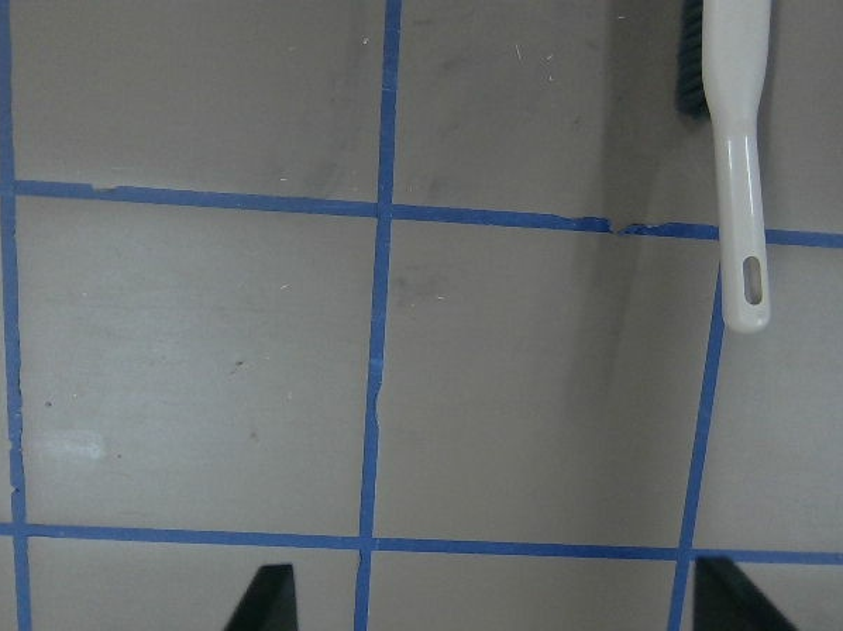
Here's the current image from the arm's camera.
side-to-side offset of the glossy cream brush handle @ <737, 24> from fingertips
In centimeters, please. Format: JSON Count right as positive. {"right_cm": 15.5}
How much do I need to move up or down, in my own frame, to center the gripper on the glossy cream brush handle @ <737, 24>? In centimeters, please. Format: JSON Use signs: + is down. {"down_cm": -21.4}
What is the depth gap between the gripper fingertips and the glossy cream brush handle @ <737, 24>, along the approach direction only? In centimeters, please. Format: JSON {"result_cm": 23.5}
